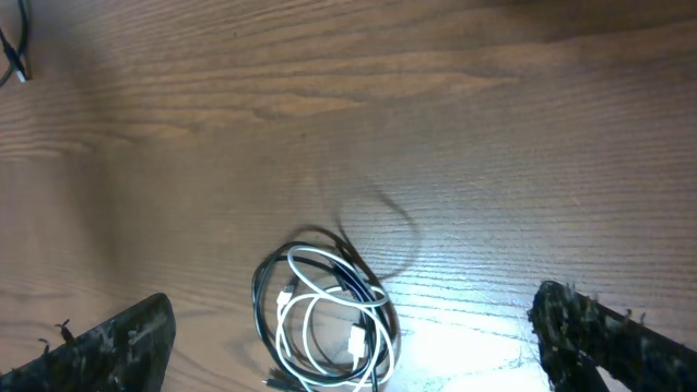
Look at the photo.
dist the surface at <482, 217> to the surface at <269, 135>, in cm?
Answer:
~18.6 centimeters.
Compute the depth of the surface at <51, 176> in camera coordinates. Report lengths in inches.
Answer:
~17.6 inches.
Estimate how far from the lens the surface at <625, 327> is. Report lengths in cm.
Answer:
~7.0 centimeters.
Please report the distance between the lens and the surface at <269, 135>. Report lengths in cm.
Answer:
~30.8 centimeters.
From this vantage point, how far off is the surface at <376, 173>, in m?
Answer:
~0.273 meters.
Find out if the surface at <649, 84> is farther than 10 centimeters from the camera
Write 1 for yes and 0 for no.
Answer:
1
